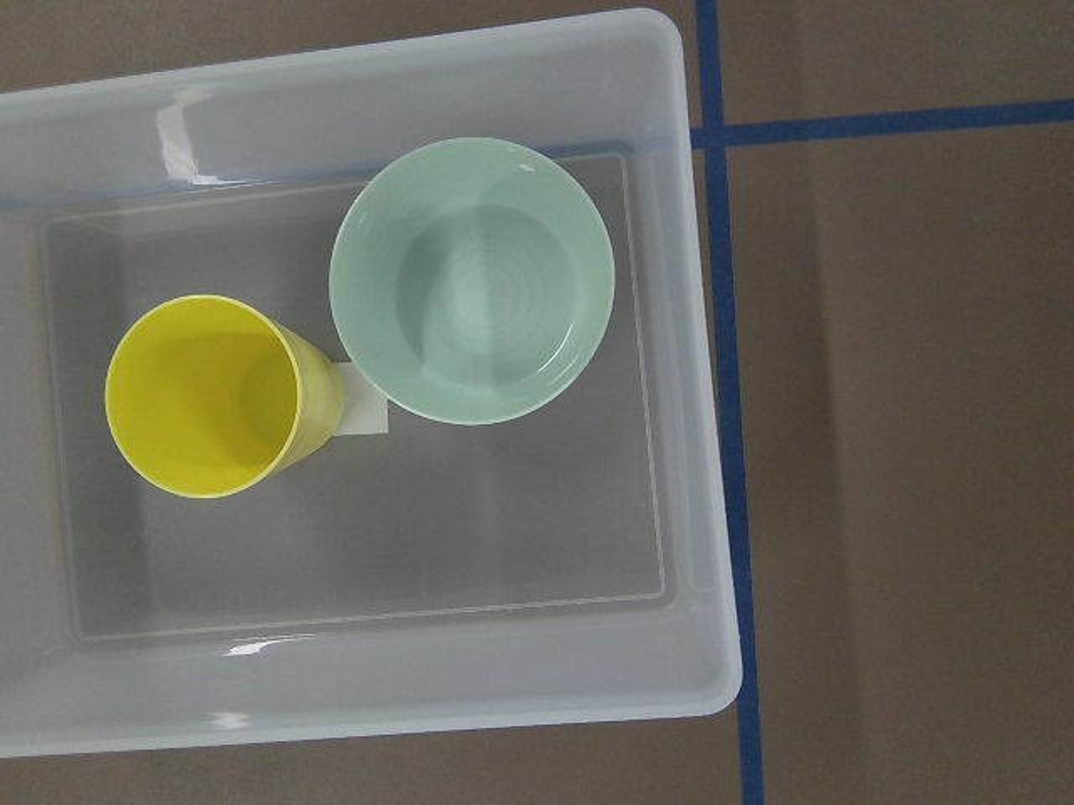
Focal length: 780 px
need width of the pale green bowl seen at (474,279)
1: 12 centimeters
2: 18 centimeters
1
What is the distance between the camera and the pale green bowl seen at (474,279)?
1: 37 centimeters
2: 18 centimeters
1
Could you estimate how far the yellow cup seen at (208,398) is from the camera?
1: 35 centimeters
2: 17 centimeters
1
